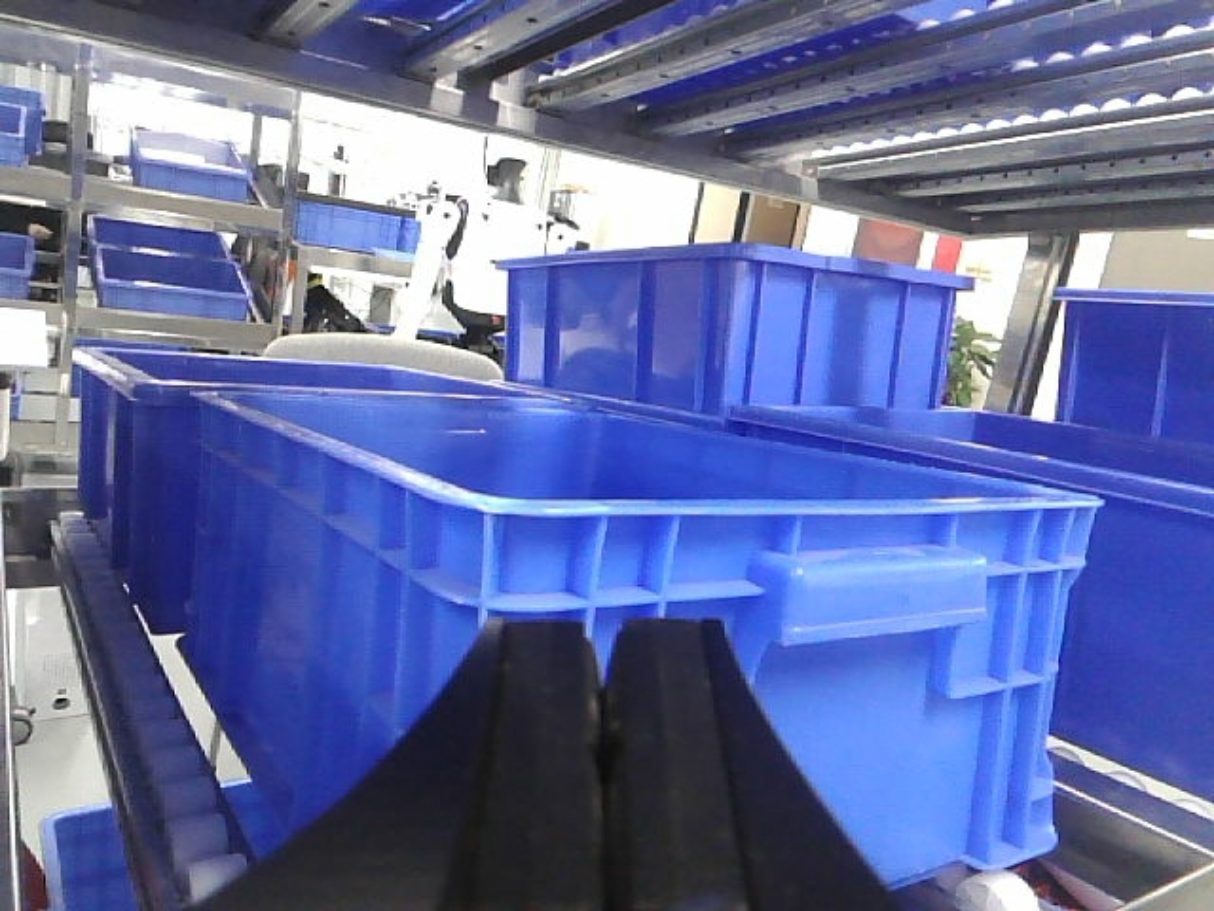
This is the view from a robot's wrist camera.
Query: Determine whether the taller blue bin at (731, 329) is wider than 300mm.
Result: no
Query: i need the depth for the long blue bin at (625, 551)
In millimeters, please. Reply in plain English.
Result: Somewhere near 294mm.
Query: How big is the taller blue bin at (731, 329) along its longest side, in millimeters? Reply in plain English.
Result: That's around 511mm.
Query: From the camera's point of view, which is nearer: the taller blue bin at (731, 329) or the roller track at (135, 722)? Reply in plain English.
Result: The roller track sits closer.
